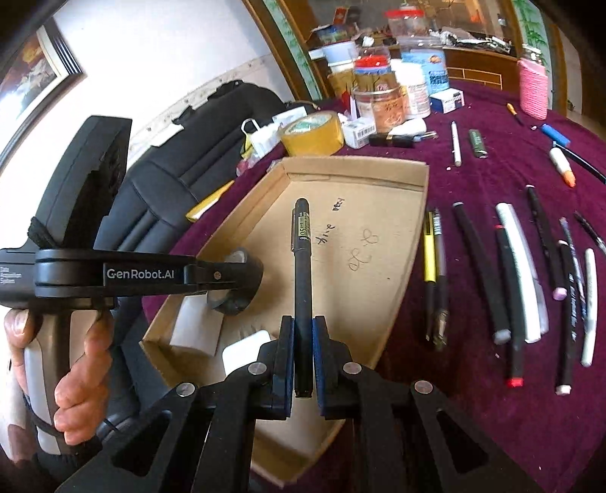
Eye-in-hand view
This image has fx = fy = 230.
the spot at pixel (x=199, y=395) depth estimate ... 6.4 centimeters
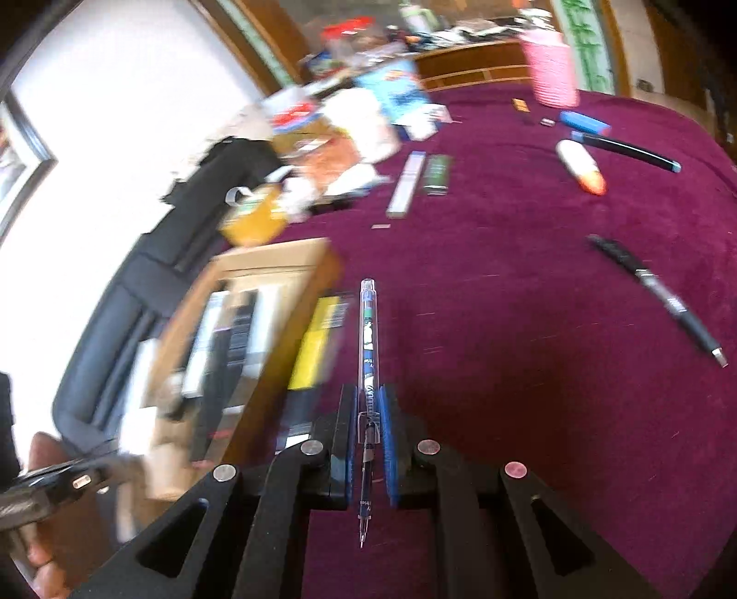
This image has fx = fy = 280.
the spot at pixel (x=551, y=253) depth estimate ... 17.5 centimeters
